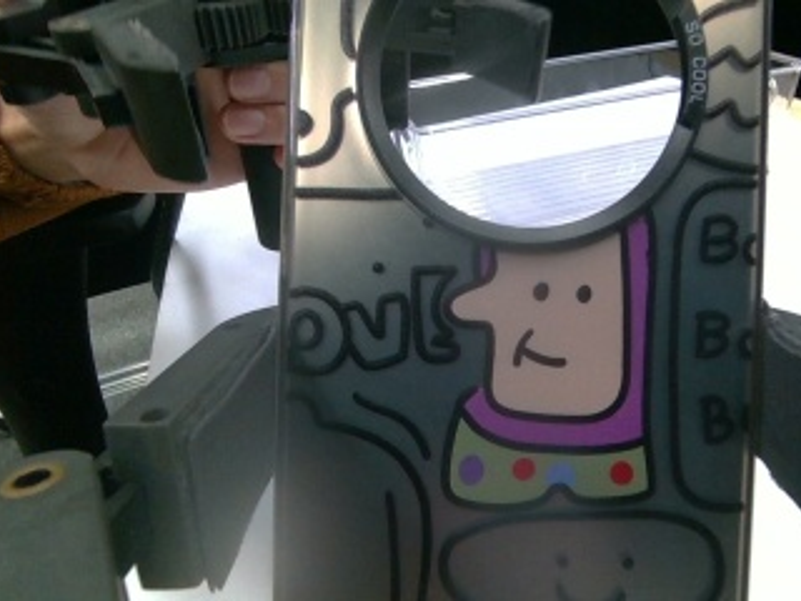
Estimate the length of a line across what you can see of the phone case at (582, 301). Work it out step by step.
Real size: about 6.8 cm
Edges: (284, 293), (757, 306)
Size in the image = sqrt((757 - 284)^2 + (306 - 293)^2) = 473 px
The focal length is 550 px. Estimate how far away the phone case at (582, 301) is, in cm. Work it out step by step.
Distance from the camera = focal length * real size / size in the image = 550 * 6.8 / 473 = 7.9 cm
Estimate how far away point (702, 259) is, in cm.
7.7
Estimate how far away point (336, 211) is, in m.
0.079
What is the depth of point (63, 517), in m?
0.053
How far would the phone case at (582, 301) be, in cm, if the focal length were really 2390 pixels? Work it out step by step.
Distance from the camera = focal length * real size / size in the image = 2390 * 6.8 / 473 = 34.4 cm
